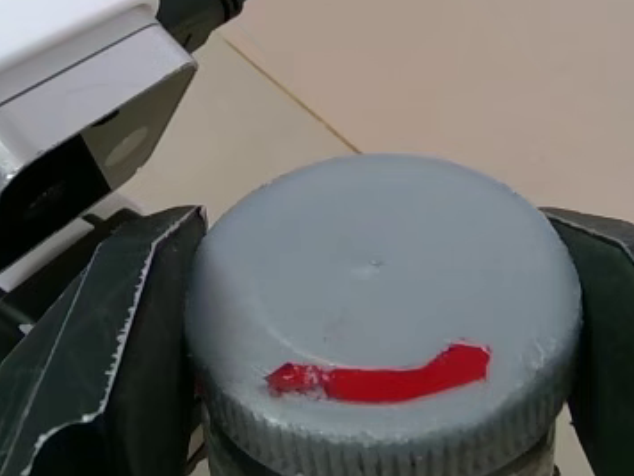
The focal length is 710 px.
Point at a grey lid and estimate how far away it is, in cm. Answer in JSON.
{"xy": [385, 291], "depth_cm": 7.9}
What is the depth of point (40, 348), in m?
0.066
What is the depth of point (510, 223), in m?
0.087
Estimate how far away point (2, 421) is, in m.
0.060
